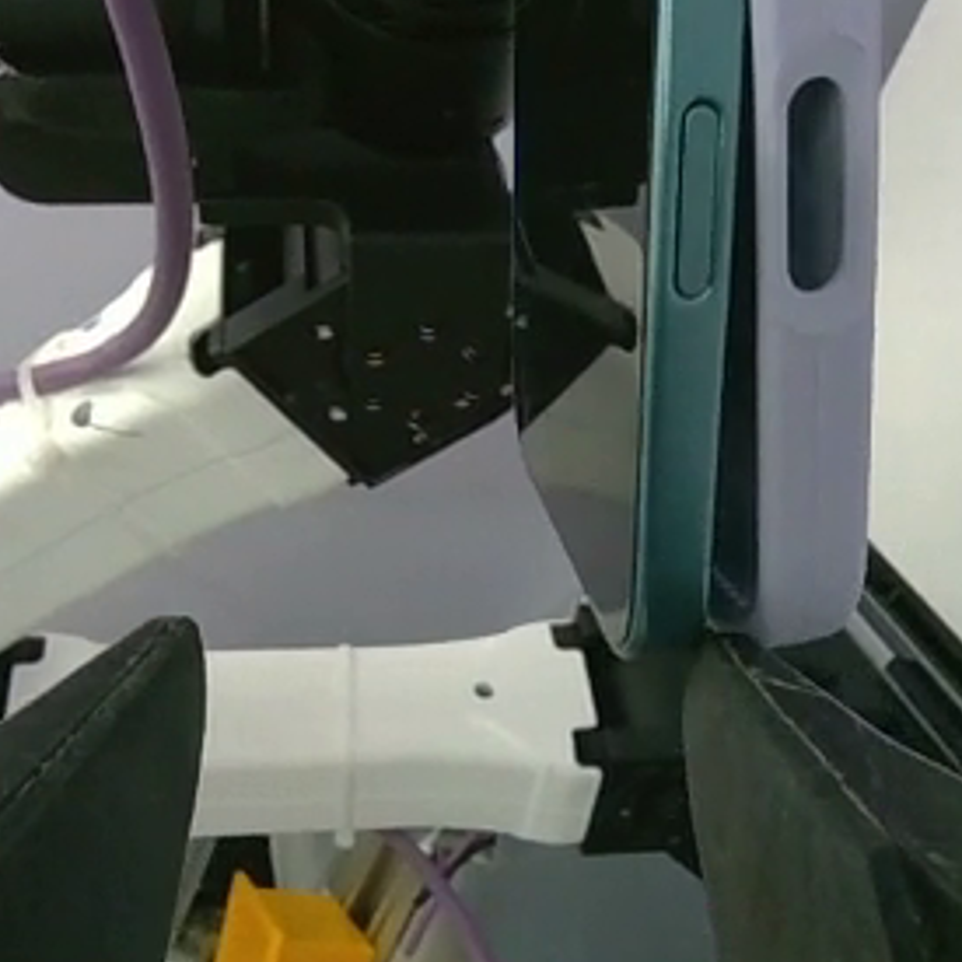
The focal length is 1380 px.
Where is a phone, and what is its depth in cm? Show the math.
Position in the image: (802, 327)
Endpoints: (751, 142), (877, 146)
Size in pixels = sqrt((877 - 751)^2 + (146 - 142)^2) = 126 px
Real size ≈ 1.0 cm
Depth = focal length * real size / size in pixels = 1380 * 1.0 / 126 = 11.0 cm
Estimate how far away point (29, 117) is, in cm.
27.3
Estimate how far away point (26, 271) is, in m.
0.64
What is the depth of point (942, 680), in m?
0.54
